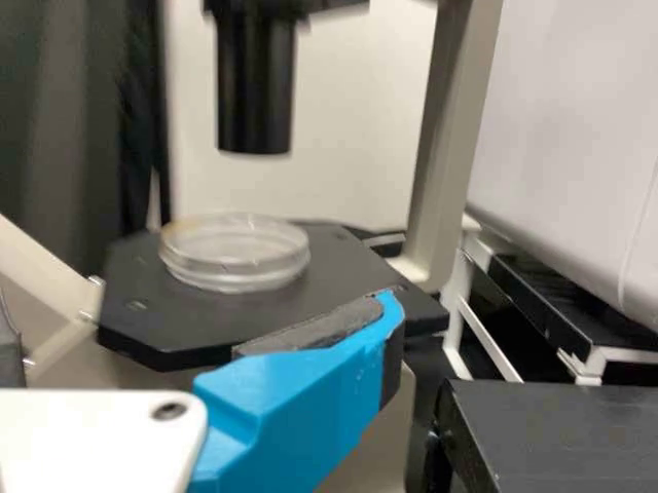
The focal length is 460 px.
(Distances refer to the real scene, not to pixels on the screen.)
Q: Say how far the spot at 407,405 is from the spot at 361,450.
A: about 1.7 inches
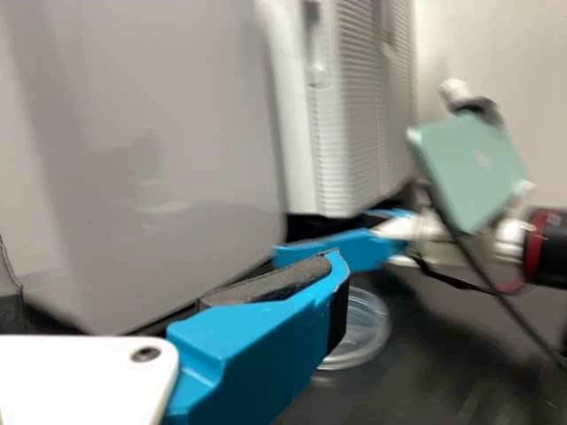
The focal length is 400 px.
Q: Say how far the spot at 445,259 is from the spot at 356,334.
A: about 3.9 inches
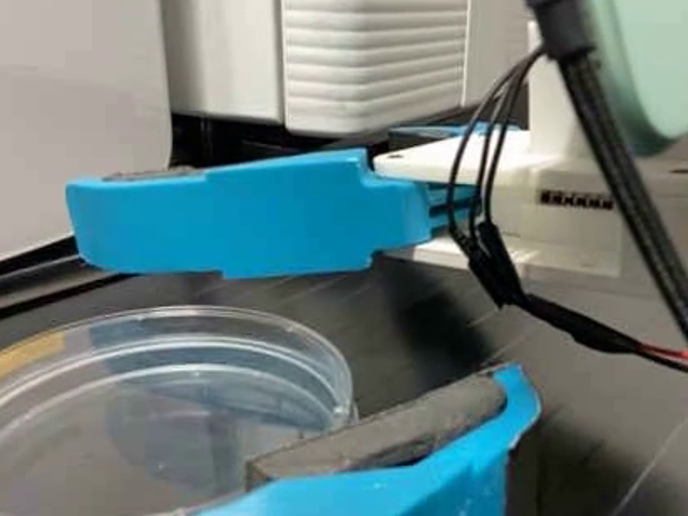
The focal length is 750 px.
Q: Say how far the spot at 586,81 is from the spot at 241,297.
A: about 8.4 inches
